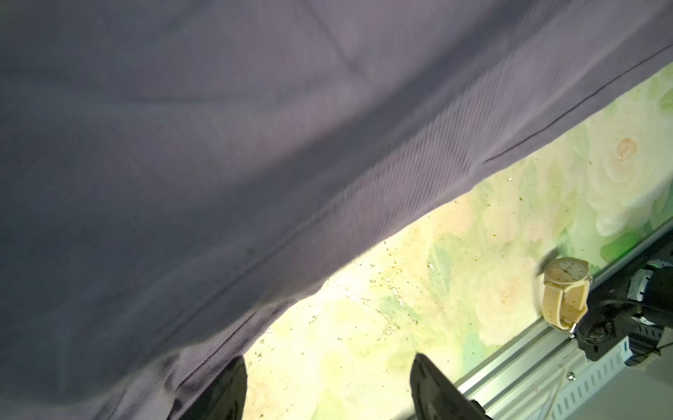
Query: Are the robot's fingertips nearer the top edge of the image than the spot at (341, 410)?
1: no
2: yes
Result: 2: yes
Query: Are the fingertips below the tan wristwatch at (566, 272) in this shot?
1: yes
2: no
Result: 1: yes
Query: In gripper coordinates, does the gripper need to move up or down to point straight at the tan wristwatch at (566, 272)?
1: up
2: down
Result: 2: down
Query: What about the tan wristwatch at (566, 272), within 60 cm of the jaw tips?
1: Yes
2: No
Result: 1: Yes
